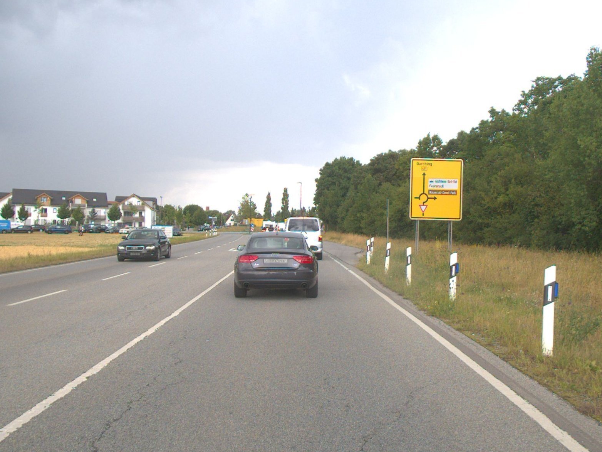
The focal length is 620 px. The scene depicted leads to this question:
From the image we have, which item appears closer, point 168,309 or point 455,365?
point 455,365

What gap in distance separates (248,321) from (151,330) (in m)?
1.57

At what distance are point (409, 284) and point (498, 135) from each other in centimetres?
4715

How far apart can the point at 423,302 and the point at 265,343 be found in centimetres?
507

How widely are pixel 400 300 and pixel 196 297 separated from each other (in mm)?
4390

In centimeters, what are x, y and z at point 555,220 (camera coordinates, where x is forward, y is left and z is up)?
(3100, -1287, 30)

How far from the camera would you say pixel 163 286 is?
16310mm

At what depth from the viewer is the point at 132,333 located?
29.7 feet

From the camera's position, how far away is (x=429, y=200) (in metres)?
31.1

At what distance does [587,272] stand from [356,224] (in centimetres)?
5995

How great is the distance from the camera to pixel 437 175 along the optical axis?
31.0m

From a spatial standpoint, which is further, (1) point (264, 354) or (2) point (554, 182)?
(2) point (554, 182)

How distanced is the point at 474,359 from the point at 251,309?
208 inches

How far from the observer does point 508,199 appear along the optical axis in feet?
126

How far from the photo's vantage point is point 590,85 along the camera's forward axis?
26.9m

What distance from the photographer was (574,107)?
24006 millimetres

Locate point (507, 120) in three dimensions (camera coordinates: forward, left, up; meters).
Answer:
(59.93, -20.13, 9.78)

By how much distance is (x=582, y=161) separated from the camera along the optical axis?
25055 millimetres

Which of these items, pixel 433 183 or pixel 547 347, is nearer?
pixel 547 347

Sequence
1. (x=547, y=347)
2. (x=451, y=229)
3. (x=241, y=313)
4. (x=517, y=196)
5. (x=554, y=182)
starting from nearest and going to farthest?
(x=547, y=347) → (x=241, y=313) → (x=554, y=182) → (x=517, y=196) → (x=451, y=229)

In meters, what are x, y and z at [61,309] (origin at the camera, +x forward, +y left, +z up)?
(11.88, 4.50, -1.49)

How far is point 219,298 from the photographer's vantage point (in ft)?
44.0

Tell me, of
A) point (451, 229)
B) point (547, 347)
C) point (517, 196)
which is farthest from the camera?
point (451, 229)
